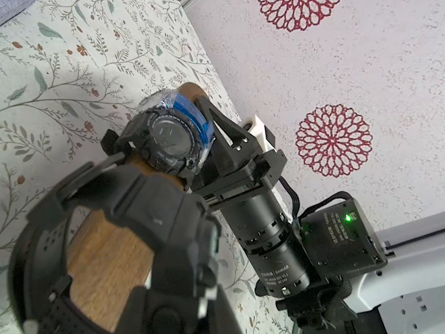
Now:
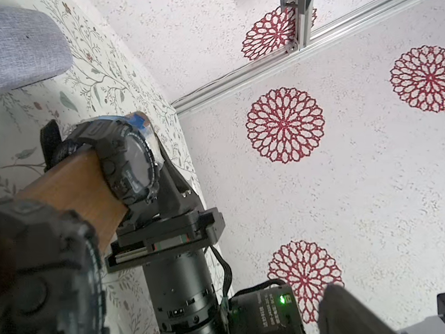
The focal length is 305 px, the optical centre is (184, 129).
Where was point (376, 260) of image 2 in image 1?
[405, 107]
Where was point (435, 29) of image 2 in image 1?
out of view
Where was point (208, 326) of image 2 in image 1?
moved
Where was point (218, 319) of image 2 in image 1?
moved
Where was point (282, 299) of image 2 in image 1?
moved
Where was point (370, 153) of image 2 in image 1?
out of view
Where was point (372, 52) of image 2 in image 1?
out of view
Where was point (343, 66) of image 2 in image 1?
out of view
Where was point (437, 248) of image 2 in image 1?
out of view
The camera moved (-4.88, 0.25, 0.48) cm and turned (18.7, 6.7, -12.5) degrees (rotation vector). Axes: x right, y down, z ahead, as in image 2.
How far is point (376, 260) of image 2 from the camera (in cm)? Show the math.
Match in image 1: (405, 107)
Lens distortion: small, but non-square pixels can throw off triangulation
Depth ~ 71.4 cm
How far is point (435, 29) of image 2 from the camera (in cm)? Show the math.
Match in image 1: out of view, so can't triangulate
Depth ~ 81.5 cm
